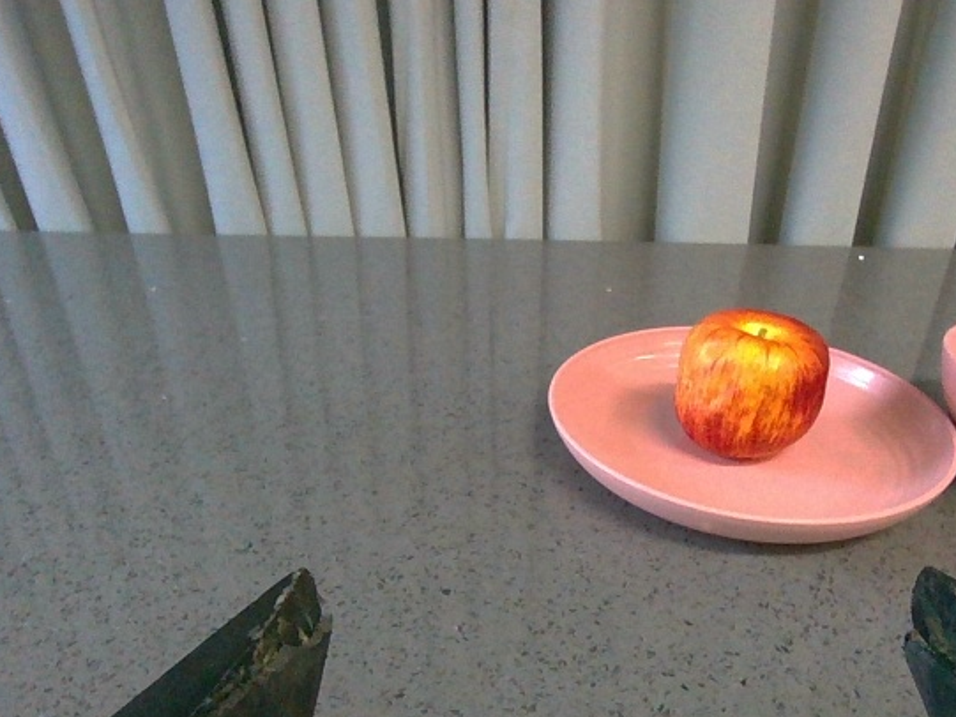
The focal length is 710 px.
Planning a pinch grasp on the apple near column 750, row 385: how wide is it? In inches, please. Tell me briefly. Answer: Around 2.6 in across.
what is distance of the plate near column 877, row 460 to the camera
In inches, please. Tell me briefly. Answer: Close to 13.6 in.
